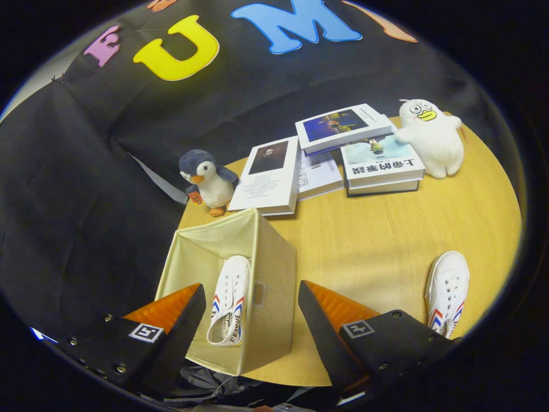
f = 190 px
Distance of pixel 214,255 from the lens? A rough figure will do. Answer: 17 inches
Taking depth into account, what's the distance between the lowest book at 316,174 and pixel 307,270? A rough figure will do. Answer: 10 inches
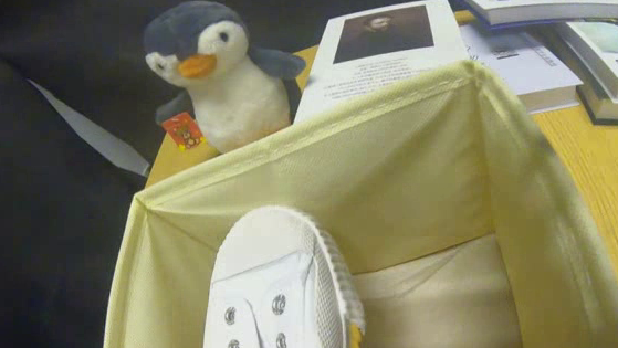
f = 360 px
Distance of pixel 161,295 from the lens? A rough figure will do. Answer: 7 inches
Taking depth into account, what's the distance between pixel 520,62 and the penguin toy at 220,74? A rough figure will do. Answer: 12 inches
